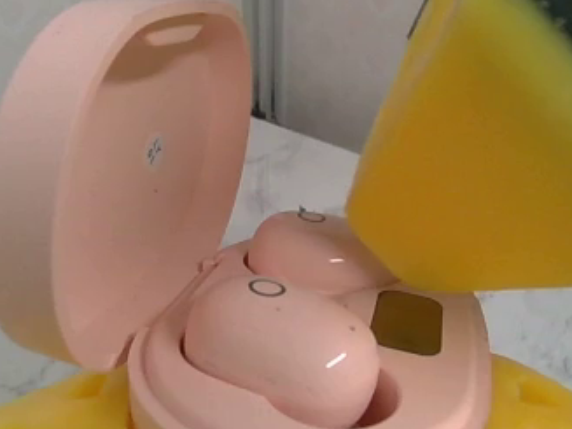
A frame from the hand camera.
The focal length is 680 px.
Let me know the depth of the seated earbud at x=268, y=337. (Unit: centimetres) Number only.
Answer: 6.6
Along the viewing direction, how far away is the pink charging case? (Unit: centimetres) Number only.
Answer: 7.9
Quick question, how long is the seated earbud at x=268, y=337? (Unit: centimetres) Number only.
Answer: 2.1
